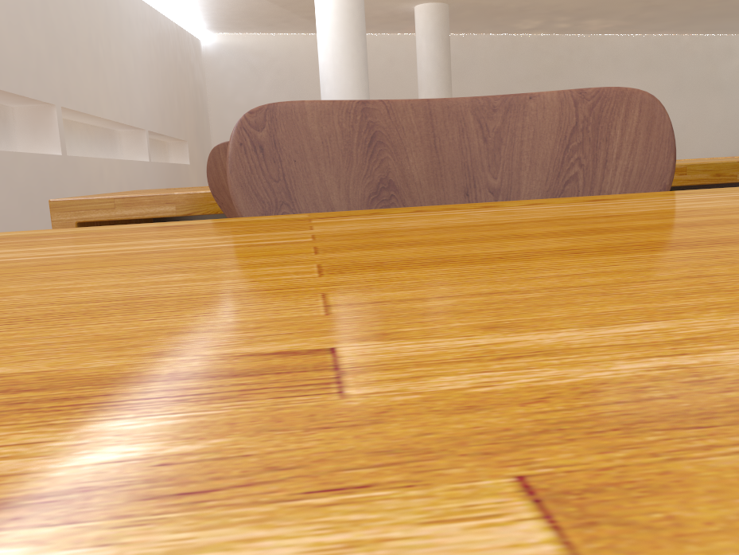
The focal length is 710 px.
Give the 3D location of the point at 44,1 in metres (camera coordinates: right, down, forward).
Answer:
(-1.68, -1.43, 3.68)

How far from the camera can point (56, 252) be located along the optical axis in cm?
28

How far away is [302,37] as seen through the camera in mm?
10164

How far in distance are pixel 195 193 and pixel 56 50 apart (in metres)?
2.90

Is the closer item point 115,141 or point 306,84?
point 115,141

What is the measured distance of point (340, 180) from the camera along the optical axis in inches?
23.7

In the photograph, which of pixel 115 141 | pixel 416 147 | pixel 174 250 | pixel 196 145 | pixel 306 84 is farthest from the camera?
pixel 306 84

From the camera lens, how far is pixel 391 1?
850cm

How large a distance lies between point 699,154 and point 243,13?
7.22 metres

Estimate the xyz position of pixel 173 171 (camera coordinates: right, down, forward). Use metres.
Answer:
(-1.94, -1.05, 7.06)

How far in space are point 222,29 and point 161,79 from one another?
11.1ft

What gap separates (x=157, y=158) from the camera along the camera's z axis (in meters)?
7.38

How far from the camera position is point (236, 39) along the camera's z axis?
10.1 metres

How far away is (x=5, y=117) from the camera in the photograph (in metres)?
3.64

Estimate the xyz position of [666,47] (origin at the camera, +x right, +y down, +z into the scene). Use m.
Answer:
(4.53, -3.51, 10.68)

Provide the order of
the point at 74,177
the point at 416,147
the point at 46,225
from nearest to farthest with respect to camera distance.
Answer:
the point at 416,147 → the point at 46,225 → the point at 74,177

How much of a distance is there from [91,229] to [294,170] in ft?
0.71

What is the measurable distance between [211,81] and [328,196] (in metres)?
10.2

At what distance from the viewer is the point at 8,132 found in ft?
12.0

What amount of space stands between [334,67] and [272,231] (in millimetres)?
5946

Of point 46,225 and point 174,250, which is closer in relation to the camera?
point 174,250

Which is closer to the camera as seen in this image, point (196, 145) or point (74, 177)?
point (74, 177)

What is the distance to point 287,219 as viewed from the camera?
1.33ft
